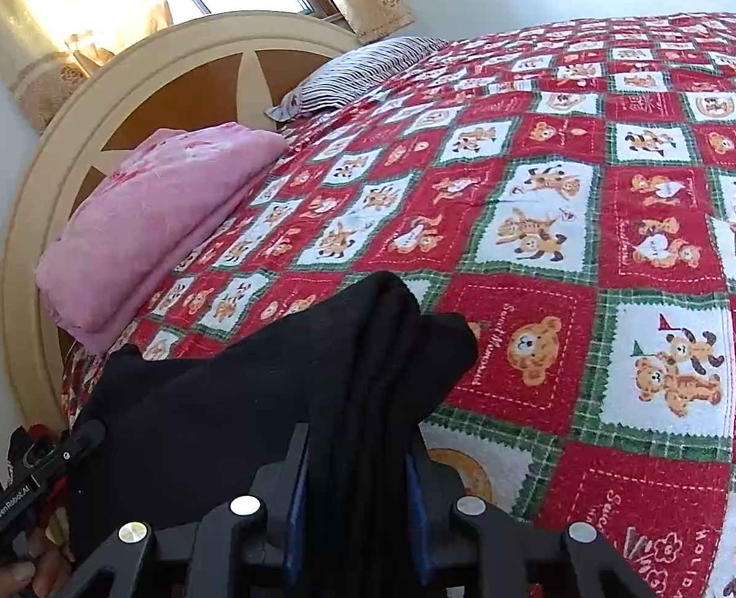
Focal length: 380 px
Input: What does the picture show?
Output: A gripper holds a folded black cloth beside a bed with a patterned cover, a striped pillow and a folded pink blanket near a curved headboard.
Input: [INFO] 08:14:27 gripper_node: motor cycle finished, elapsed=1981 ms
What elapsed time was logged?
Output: The logged elapsed time was 1981 ms.
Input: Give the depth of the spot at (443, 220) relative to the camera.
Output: 0.299m
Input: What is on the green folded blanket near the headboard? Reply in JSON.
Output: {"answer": null, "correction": "The folded blanket near the headboard is pink, not green."}
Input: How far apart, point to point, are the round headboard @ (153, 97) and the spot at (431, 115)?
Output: 0.852m
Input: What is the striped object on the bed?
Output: A pillow
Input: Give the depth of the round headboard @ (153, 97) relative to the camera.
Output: 0.852m
